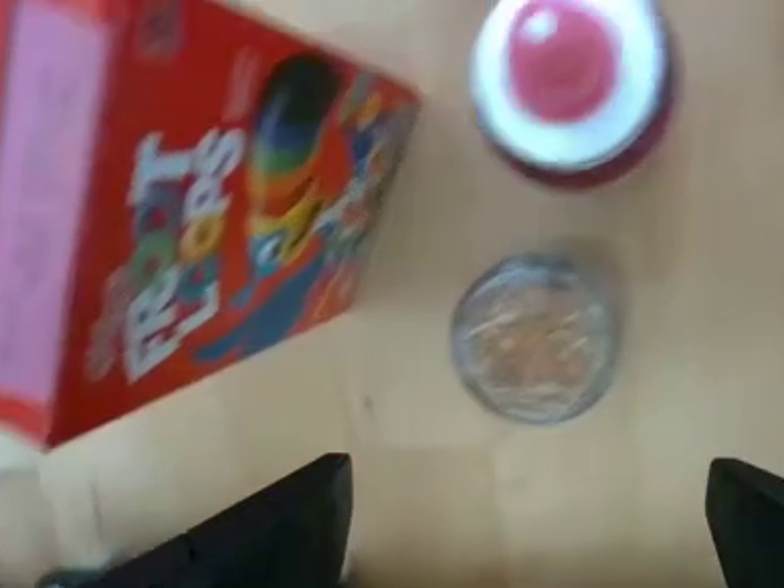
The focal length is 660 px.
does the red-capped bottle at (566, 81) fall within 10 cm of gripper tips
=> Yes
